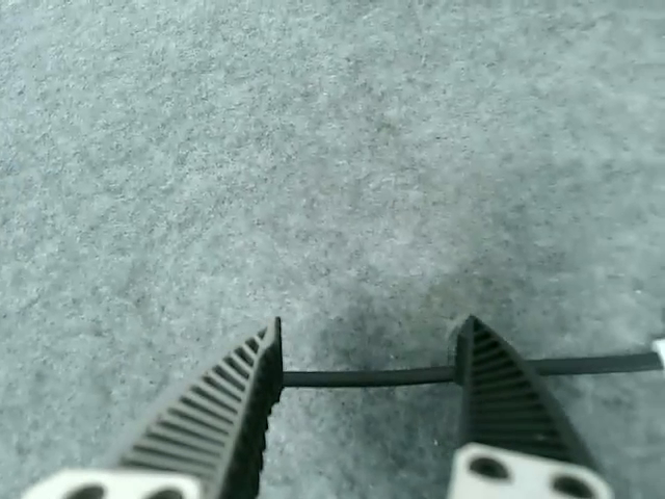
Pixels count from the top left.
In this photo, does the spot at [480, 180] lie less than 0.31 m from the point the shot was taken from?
Yep

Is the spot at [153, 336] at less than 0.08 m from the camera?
Nope

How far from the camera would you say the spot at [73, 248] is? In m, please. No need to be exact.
About 0.23 m from the camera.

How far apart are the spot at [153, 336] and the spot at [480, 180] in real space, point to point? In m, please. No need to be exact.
I'd say 0.15 m.

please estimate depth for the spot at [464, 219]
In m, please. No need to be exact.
Roughly 0.19 m.

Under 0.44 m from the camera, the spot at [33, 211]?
Yep

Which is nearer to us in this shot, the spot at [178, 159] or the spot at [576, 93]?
Looks like the spot at [576, 93].

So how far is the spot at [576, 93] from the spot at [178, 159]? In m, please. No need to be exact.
Roughly 0.19 m in a straight line.

